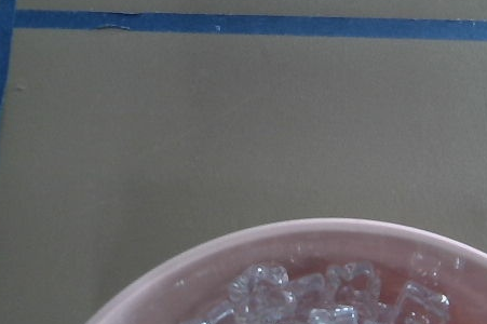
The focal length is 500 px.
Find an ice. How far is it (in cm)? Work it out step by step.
Pixel: (262, 300)
Edge pixels: (233, 303), (287, 287)
Apparent size = √((287 − 233)² + (303 − 287)²) = 56 px
Physical size ≈ 2.2 cm
Distance = focal length × physical size / apparent size = 500 × 2.2 / 56 = 19.6 cm
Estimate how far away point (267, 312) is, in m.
0.198
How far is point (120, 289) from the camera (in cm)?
25.0
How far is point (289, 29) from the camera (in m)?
0.257
